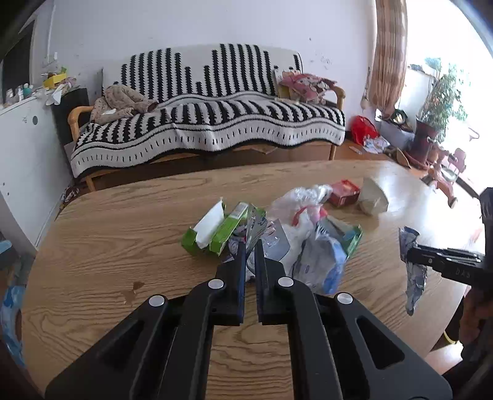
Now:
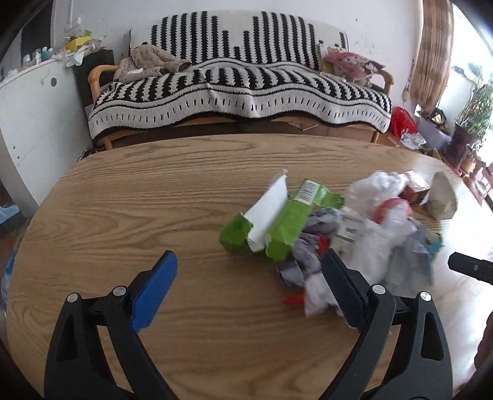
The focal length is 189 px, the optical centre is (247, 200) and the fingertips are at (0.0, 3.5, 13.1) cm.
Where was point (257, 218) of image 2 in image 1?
[202, 230]
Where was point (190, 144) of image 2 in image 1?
[162, 183]
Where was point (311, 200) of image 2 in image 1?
[240, 215]
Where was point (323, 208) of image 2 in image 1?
[249, 219]
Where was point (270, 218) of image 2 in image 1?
[212, 229]
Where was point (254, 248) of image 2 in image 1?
[201, 247]
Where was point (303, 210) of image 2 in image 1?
[233, 223]
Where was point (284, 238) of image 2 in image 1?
[219, 240]
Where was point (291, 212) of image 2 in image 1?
[225, 224]
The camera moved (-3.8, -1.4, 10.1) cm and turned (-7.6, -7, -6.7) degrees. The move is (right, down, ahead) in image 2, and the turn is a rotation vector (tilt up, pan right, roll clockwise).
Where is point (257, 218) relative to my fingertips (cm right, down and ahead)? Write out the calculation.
Same point in image 1: (202, 230)
Lens distortion: too large to triangulate
Depth ≈ 14.6 cm
Right of the camera = (x - centre x) × depth / focal length = (257 - 247) × 14.6 / 189 = 0.8 cm
Down from the camera = (y - centre y) × depth / focal length = (218 - 200) × 14.6 / 189 = 1.4 cm
Offset = (right, down, depth) - fingertips = (0.8, 1.4, 14.6) - (0.0, 3.5, 13.1) = (0.8, -2.1, 1.5) cm
Between the fingers? no
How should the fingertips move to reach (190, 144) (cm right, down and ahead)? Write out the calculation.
Same point in image 1: (162, 183)
Lens distortion: small
Corrected for the turn = (162, 183) rotated by (7.6, 7, 6.7) degrees = (191, 150)
Parallax in y = 150 - 144 = 6 px, too small to triangulate
Depth ≈ 31.2 cm
Right of the camera ≈ -10.0 cm
Down from the camera ≈ -9.8 cm
Offset = (right, down, depth) - fingertips = (-10.0, -9.8, 31.2) - (0.0, 3.5, 13.1) = (-10.0, -13.3, 18.1) cm
Between the fingers? no
